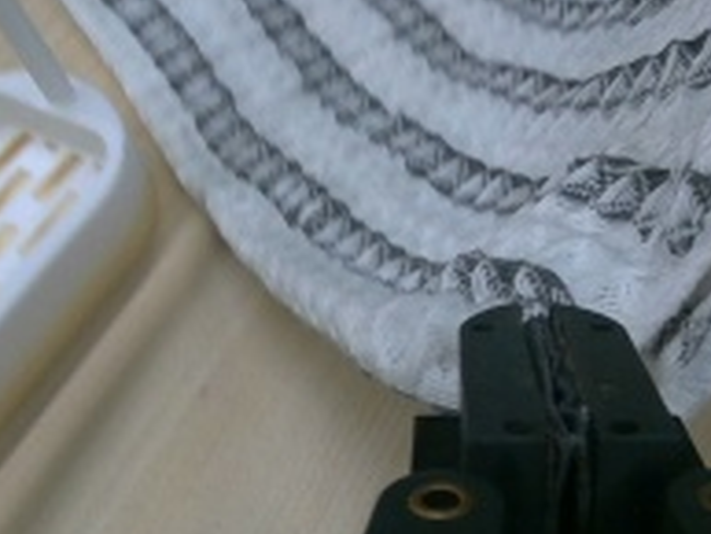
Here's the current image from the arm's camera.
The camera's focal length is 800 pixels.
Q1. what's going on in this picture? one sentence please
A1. a black gripper is pinching the edge of a white and grey striped cloth on a light wooden surface, with a slotted white plastic item off to the left.

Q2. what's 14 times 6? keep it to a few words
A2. it's 84

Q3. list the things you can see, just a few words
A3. striped cloth, black gripper, slotted white rack, wooden surface

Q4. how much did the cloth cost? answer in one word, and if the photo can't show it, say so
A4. unknown

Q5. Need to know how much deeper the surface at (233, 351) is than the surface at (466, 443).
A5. 5.1 in.

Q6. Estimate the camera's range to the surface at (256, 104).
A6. 9.9 in.

